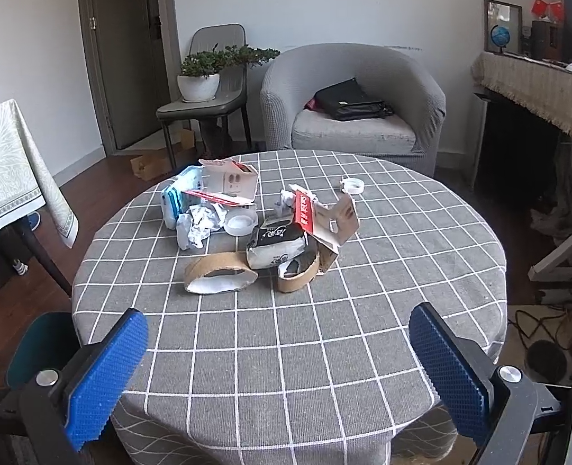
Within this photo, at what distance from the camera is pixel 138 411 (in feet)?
0.635

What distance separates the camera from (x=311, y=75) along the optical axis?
57.37 inches

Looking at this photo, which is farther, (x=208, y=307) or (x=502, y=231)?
(x=502, y=231)

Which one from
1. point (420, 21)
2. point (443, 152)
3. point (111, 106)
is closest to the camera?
point (420, 21)

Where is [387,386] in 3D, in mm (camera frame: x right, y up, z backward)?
(69, -106, -197)

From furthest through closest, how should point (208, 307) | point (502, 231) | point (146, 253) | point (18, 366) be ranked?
point (502, 231), point (18, 366), point (146, 253), point (208, 307)

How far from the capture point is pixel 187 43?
1658mm

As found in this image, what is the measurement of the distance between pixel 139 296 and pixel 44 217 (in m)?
1.782

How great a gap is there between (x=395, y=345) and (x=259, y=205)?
25.0cm

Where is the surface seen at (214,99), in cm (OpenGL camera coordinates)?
(-36.6, 68.0, -154.1)

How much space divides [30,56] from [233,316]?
2291 mm

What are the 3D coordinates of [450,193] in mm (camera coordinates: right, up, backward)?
(229, 52, -411)

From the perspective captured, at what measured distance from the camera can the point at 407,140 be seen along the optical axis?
1132mm

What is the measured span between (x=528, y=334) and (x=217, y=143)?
178.5 centimetres

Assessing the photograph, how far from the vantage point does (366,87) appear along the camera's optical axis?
56.34 inches

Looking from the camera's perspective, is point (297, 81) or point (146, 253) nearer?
point (146, 253)

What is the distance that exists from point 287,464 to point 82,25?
2.745 metres

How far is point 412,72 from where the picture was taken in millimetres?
1159

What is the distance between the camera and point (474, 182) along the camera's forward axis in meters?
1.454

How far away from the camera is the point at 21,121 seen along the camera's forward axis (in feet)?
1.851

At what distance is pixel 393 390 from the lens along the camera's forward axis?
0.194m

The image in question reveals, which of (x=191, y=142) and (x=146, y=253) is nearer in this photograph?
(x=146, y=253)

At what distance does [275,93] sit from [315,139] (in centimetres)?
22.6
